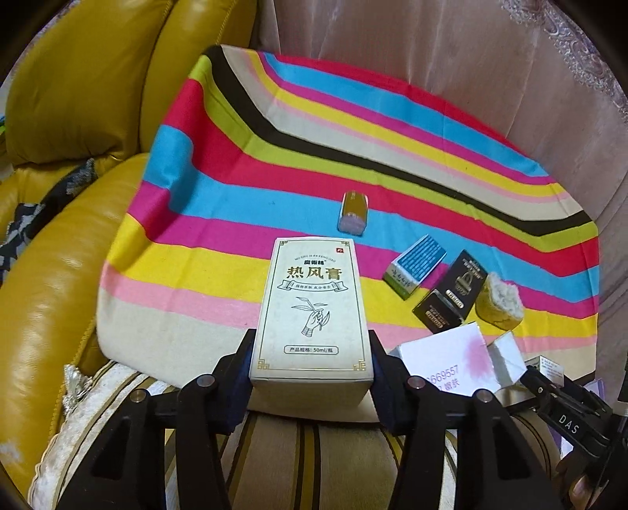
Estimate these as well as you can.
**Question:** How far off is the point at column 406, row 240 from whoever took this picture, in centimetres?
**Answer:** 26.2 centimetres

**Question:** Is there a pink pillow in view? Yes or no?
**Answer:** no

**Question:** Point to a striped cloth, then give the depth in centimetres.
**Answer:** column 220, row 204, 24.6 centimetres

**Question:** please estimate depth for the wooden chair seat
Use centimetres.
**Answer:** I don't see the wooden chair seat anywhere in the frame.

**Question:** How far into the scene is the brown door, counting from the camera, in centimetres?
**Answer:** This image doesn't seem to have a brown door in it.

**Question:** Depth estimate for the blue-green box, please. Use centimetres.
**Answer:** 19.9 centimetres

